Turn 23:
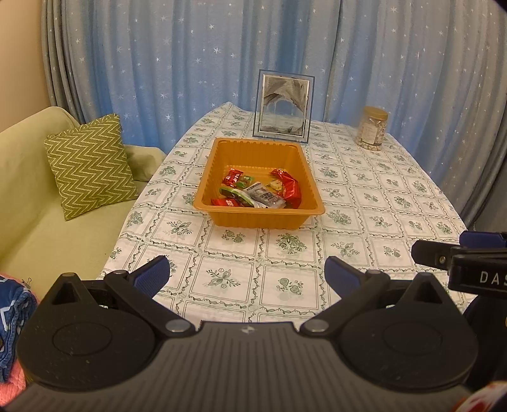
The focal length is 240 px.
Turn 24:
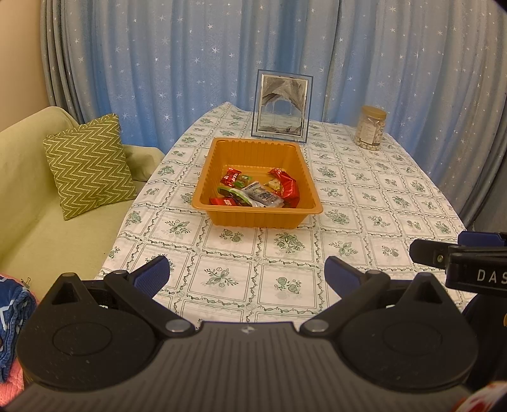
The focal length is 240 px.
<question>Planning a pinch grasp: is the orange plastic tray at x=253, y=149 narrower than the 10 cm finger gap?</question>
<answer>no</answer>
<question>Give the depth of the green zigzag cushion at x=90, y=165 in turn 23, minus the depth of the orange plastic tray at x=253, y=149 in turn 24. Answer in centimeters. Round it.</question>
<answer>26</answer>
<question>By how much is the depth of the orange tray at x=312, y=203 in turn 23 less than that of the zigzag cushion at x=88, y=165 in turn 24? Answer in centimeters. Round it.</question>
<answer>43</answer>
